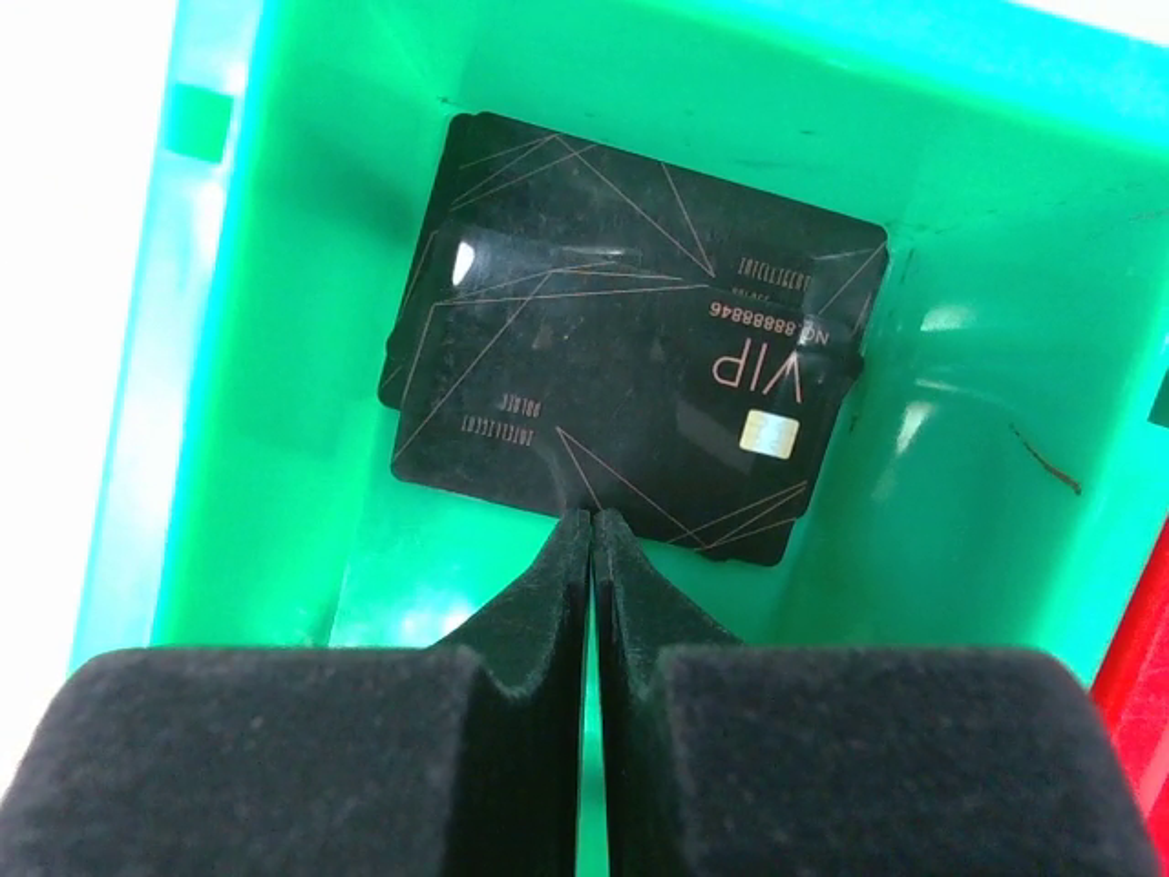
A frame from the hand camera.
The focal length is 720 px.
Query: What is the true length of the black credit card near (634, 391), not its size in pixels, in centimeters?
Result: ~8.7 centimeters.
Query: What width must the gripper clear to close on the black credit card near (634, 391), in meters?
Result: ~0.050 meters.
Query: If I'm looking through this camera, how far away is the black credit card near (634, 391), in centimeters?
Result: ~14.7 centimeters.
